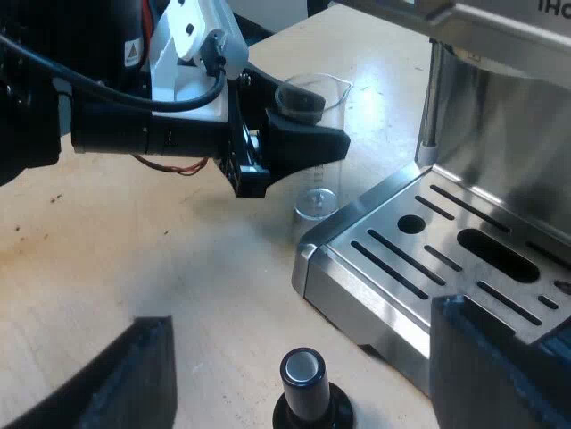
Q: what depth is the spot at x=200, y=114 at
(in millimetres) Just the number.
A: 359
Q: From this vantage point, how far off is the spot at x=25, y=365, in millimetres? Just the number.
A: 400
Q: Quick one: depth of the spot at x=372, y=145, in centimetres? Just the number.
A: 53.0
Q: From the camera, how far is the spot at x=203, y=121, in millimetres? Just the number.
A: 361
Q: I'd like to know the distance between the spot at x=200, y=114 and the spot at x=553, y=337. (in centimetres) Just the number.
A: 25.4
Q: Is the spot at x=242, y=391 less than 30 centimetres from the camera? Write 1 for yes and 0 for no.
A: 0
